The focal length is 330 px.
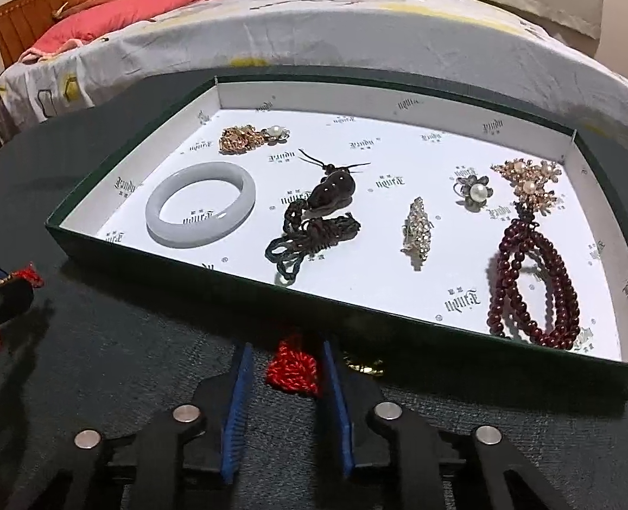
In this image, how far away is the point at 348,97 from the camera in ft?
0.83

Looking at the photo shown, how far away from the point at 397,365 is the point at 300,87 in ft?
0.77

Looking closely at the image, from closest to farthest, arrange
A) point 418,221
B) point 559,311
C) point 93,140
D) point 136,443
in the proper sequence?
1. point 136,443
2. point 559,311
3. point 418,221
4. point 93,140

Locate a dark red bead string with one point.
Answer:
(532, 278)

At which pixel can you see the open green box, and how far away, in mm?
[175, 267], 118 mm

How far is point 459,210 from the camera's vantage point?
0.595 feet

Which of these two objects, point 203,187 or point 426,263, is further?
point 203,187

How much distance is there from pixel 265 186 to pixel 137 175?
0.319 feet

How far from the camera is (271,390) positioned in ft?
0.39

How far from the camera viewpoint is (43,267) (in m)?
0.17

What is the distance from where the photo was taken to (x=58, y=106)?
0.66 m

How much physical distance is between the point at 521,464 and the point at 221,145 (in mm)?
252

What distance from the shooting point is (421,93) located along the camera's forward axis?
233 millimetres

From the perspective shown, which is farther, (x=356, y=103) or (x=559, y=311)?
(x=356, y=103)

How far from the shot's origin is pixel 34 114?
69.9 centimetres

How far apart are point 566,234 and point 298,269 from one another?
171 millimetres

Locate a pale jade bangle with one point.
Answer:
(201,211)

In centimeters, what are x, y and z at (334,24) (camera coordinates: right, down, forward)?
(3.8, -34.3, 41.0)

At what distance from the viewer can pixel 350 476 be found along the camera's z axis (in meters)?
0.06

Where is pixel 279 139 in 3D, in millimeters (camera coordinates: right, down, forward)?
(-25, -87, 240)
